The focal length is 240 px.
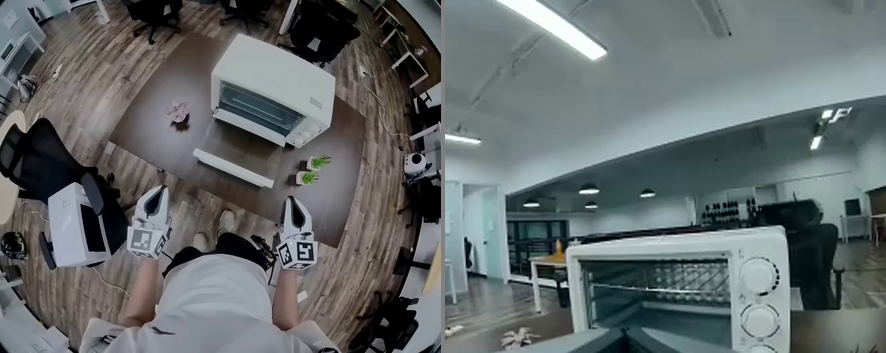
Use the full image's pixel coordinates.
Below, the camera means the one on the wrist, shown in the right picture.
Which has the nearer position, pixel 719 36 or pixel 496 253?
pixel 719 36

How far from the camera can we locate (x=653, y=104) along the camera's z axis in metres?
2.739

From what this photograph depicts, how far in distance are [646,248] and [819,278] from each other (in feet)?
4.361

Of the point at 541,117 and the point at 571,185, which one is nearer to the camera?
the point at 541,117

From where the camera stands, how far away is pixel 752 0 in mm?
2049

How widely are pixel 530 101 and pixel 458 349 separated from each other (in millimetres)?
3551

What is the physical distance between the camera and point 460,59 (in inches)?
89.78

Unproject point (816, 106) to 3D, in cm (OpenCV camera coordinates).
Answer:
(137.4, -65.6, 207.8)

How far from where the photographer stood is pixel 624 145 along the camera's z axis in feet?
9.382

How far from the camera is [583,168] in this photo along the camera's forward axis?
10.249 feet

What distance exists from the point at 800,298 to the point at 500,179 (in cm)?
506.6

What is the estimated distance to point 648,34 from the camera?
2.419 meters

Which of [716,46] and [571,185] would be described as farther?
[571,185]

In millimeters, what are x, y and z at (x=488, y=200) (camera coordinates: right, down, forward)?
(-3494, 397, 4011)

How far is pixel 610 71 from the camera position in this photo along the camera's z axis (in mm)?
2855

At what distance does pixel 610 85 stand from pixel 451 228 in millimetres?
3636

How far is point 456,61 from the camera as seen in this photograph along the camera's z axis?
227.8 centimetres

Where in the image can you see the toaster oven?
(679, 289)
